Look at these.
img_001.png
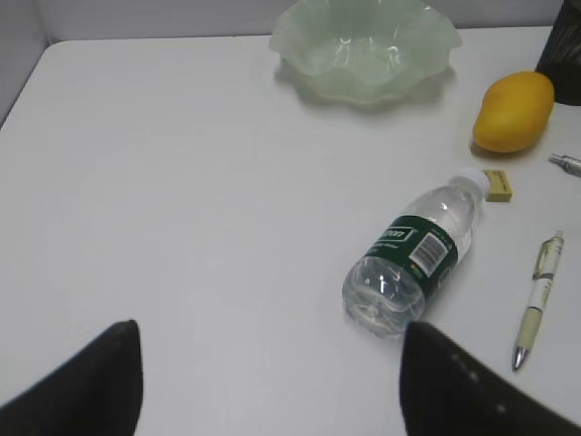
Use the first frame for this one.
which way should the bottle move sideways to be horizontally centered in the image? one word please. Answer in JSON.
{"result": "left"}
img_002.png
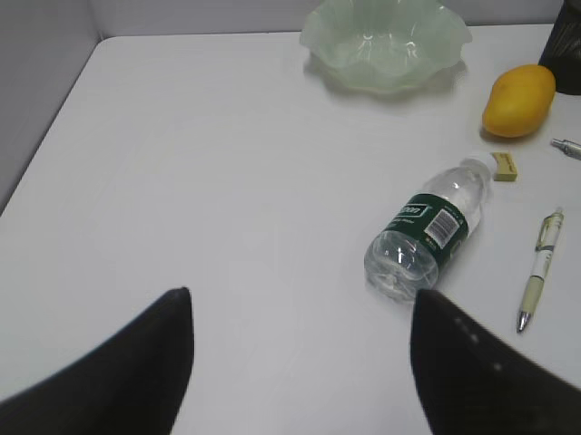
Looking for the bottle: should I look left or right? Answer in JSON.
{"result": "right"}
